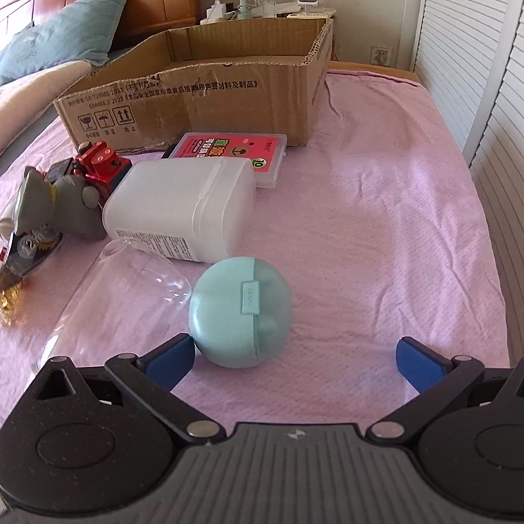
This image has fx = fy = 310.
**Question:** Which one is deeper in the image, the grey elephant toy or the mint round case?
A) the grey elephant toy B) the mint round case
**Answer:** A) the grey elephant toy

**Question:** Tell me the distance between the camera and the white plastic container.
A) 23.1cm B) 49.2cm C) 33.7cm D) 15.8cm
**Answer:** D) 15.8cm

**Question:** Planning a pinch grasp on the mint round case: how wide is it?
A) 4.9cm B) 15.7cm C) 8.8cm D) 2.7cm
**Answer:** A) 4.9cm

**Question:** Not the pixel distance, the real one: how far is the mint round case @ (242,310) from the grey elephant toy @ (55,205)?
A) 32.8cm B) 15.4cm
**Answer:** B) 15.4cm

